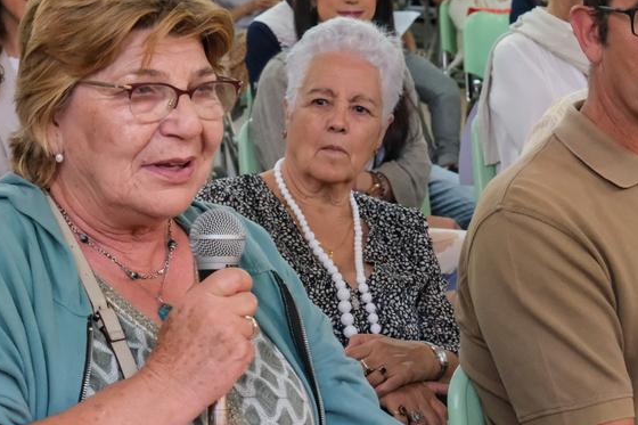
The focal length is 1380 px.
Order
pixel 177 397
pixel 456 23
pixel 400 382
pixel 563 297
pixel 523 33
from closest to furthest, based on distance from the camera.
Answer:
pixel 177 397 < pixel 563 297 < pixel 400 382 < pixel 523 33 < pixel 456 23

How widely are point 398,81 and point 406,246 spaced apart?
0.49 metres

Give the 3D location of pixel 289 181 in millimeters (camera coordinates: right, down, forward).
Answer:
(-61, -64, 2874)

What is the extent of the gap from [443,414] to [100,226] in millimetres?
1036

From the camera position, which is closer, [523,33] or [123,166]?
[123,166]

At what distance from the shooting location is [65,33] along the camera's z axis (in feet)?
5.52

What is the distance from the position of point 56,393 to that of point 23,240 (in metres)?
0.19

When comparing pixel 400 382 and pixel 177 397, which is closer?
pixel 177 397

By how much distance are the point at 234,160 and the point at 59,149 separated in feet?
10.2

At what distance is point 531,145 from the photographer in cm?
244

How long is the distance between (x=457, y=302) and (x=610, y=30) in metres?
0.50

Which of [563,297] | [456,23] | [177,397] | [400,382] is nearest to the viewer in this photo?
[177,397]

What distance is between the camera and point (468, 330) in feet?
6.97

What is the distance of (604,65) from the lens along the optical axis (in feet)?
7.28

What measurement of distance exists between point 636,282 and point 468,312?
26cm

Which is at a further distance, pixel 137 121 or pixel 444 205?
pixel 444 205

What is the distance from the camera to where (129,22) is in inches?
65.8

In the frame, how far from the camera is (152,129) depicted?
1696 millimetres

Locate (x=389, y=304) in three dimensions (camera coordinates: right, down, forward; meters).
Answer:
(0.14, 0.18, 2.76)

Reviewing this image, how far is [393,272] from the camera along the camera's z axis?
9.20 ft

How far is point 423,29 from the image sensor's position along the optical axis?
11.7 meters

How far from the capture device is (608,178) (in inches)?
82.1

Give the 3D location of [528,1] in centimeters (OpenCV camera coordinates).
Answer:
(93, -94, 618)
